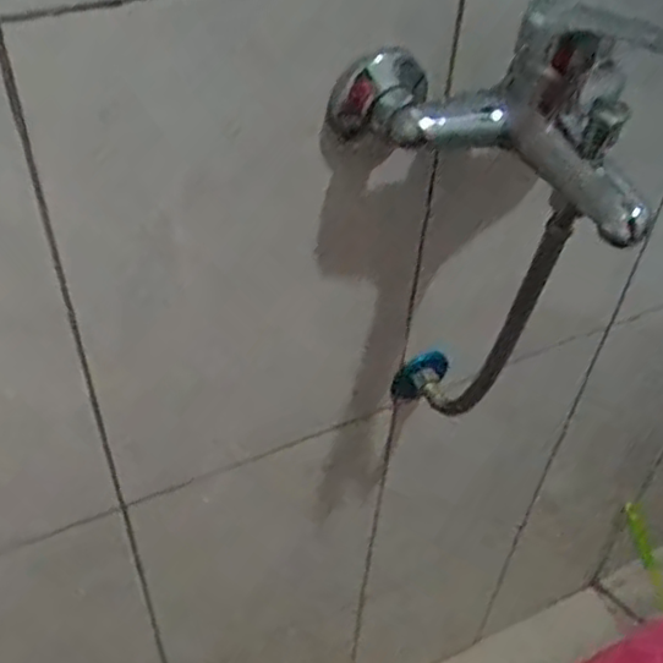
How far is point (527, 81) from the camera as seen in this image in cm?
46.9

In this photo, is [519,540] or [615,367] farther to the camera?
[519,540]

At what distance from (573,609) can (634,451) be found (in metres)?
0.35

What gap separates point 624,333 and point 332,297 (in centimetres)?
41.3

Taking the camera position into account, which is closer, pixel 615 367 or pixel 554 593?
pixel 615 367

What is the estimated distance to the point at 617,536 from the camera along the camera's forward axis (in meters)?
1.30

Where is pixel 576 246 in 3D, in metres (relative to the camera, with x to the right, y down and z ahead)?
(0.218, -0.075, 0.723)

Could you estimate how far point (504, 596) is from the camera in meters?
1.36

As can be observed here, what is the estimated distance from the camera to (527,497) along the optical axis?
1199 millimetres

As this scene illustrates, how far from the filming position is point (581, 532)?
1.27 metres

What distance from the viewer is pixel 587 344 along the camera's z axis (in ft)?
2.87

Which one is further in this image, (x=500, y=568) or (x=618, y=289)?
(x=500, y=568)

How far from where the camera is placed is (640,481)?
3.896 feet

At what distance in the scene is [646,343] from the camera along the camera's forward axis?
886 mm

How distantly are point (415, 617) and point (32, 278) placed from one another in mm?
1050

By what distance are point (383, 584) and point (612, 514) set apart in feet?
1.22

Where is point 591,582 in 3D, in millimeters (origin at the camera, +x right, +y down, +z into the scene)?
(442, 427, 1370)

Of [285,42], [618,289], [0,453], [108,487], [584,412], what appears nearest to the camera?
[285,42]

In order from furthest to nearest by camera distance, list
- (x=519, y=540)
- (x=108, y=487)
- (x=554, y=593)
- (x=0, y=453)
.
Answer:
(x=554, y=593) > (x=519, y=540) > (x=108, y=487) > (x=0, y=453)

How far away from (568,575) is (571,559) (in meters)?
0.05

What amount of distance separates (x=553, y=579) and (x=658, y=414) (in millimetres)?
432

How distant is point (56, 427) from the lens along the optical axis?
0.56 m

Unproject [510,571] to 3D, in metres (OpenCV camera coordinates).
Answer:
(0.290, 0.388, 1.306)
